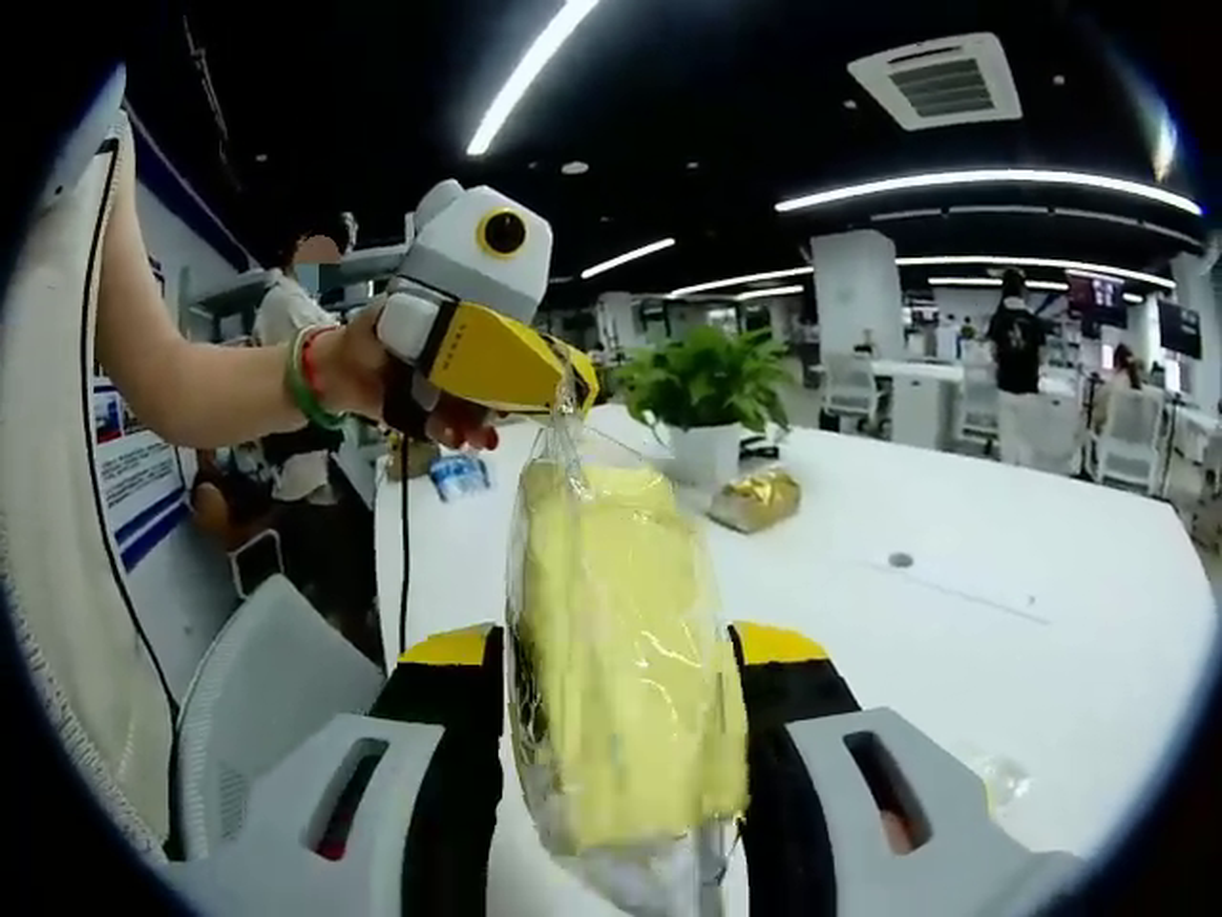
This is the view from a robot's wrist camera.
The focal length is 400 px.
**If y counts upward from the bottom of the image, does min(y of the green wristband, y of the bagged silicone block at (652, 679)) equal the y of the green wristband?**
no

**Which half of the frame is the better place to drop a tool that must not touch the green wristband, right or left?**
right

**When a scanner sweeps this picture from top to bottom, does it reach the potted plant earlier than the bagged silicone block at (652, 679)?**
yes

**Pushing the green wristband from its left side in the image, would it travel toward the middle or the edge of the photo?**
the middle

